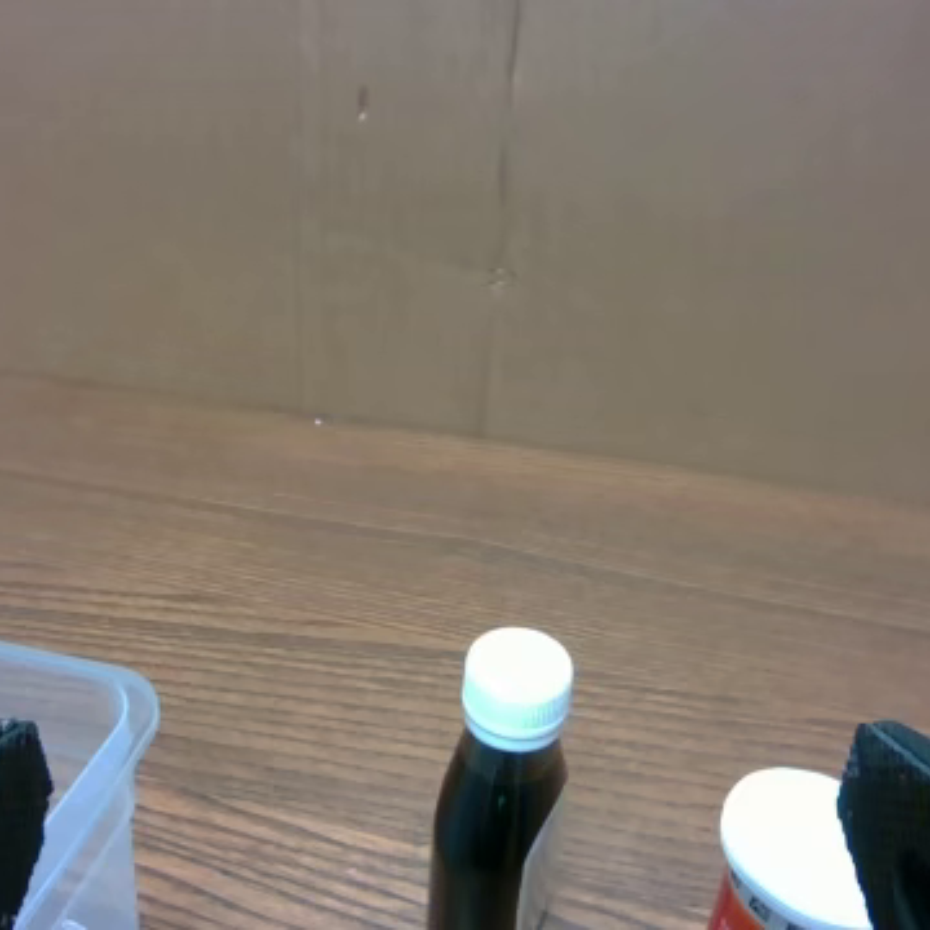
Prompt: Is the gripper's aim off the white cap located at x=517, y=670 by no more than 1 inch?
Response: no

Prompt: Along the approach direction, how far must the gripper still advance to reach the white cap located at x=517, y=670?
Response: 7 centimeters from the fingertips.

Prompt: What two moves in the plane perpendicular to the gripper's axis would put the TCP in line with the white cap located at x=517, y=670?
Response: Move the gripper 2 centimeters to the right and 4 centimeters down.

